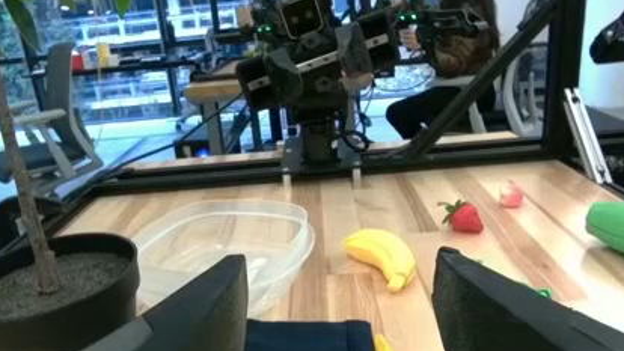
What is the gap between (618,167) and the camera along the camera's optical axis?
0.765 m

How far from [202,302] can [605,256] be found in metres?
0.503

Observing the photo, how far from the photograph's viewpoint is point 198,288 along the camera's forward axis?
0.278ft

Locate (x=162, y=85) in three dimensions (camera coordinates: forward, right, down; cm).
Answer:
(401.0, -124.5, -74.6)

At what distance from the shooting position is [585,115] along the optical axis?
2.303 ft

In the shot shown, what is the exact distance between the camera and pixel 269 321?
1.301 feet

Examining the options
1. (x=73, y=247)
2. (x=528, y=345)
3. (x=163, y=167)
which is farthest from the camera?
(x=163, y=167)

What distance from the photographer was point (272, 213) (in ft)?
1.775

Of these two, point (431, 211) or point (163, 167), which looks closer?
point (431, 211)

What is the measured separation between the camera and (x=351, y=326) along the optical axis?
15.36 inches

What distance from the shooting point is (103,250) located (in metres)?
0.376

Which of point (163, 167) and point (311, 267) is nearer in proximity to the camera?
point (311, 267)

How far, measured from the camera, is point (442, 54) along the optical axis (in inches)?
88.26

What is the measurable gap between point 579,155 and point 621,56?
237 millimetres

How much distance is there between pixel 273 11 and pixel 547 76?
1.390 ft

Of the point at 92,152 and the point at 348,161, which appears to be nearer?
the point at 348,161

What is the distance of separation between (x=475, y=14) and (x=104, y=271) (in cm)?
208.2

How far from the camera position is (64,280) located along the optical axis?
0.338m

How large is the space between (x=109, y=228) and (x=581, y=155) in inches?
25.88

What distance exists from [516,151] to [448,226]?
27.9cm

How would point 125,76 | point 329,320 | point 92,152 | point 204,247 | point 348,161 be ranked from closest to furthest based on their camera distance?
1. point 329,320
2. point 204,247
3. point 348,161
4. point 92,152
5. point 125,76

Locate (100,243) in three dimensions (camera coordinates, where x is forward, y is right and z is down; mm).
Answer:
(376, -167, 54)

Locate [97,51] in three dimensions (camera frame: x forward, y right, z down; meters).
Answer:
(3.961, -1.772, -1.016)
